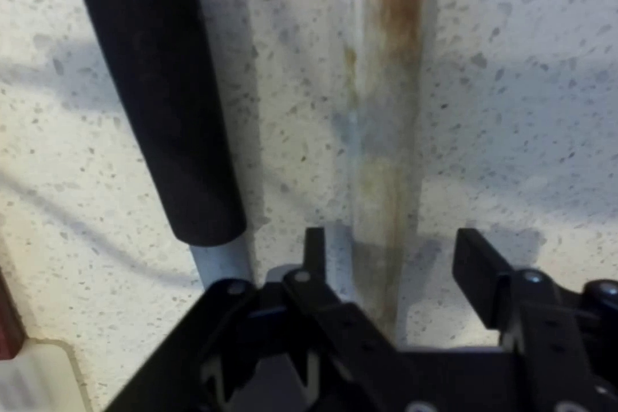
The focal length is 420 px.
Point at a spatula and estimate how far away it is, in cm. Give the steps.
Position in the image: (171, 131)
Edge pixels: (141, 149), (222, 121)
Size in the image = √((222 − 141)² + (149 − 121)²) = 86 px
Physical size ≈ 2.6 cm
Depth = focal length × physical size / size in the image = 420 × 2.6 / 86 = 12.7 cm
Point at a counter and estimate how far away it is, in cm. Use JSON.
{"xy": [601, 34], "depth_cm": 13.9}
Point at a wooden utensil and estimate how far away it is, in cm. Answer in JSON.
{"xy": [381, 189], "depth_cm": 15.3}
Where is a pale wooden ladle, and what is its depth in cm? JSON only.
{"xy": [383, 166], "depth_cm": 14.7}
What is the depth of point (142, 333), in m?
0.194
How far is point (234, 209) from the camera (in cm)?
14.6
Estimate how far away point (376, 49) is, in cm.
12.5
